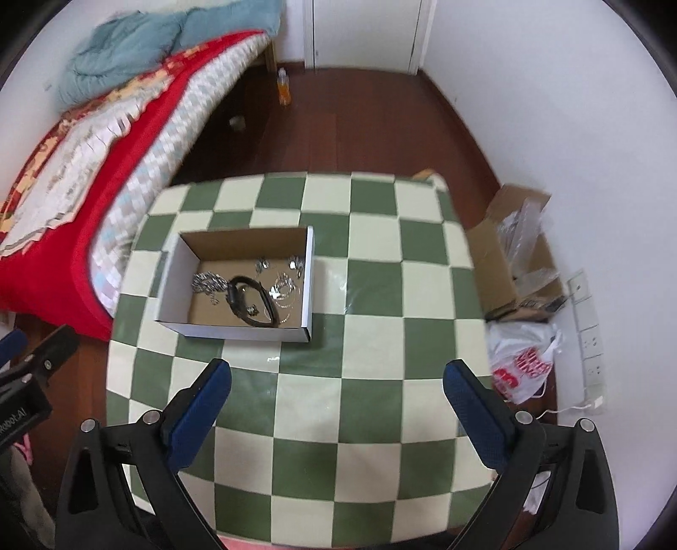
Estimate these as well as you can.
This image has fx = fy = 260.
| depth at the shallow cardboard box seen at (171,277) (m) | 0.27 |
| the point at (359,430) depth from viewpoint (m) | 0.27 |
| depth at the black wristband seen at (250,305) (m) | 0.33 |
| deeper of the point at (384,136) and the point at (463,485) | point at (384,136) |
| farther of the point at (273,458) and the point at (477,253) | point at (477,253) |
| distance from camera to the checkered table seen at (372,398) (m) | 0.29 |
